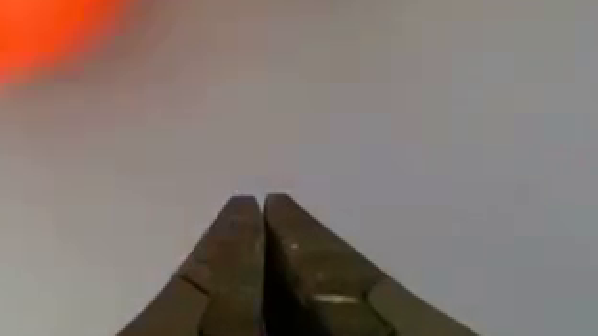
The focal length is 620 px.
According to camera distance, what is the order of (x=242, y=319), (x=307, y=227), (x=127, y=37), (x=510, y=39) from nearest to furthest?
(x=242, y=319) → (x=307, y=227) → (x=510, y=39) → (x=127, y=37)

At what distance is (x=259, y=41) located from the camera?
18.0cm

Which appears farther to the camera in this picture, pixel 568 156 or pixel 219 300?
pixel 568 156

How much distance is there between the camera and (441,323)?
66mm

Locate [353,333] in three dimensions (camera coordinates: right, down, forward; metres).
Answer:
(0.005, 0.016, 0.065)

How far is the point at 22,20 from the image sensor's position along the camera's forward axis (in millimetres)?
194

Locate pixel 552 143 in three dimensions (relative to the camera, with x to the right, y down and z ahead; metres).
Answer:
(0.063, -0.007, 0.168)

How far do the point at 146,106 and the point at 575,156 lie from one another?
0.12m

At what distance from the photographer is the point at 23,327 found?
0.21 metres

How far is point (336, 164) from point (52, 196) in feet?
0.31

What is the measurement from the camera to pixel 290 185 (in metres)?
0.18

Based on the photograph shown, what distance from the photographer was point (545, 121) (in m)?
0.17

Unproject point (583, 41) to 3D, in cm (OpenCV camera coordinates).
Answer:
(6.9, -3.2, 16.4)

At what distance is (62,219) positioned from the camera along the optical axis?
0.657 feet

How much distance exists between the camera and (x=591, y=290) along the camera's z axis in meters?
0.17

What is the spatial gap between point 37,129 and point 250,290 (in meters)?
0.16

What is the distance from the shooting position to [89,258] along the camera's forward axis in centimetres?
19.9

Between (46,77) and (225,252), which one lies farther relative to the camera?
(46,77)

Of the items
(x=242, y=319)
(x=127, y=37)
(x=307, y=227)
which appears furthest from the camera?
(x=127, y=37)

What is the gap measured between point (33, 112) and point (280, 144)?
86 millimetres

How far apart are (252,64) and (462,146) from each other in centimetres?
6.2

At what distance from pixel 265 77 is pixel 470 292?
0.08 metres
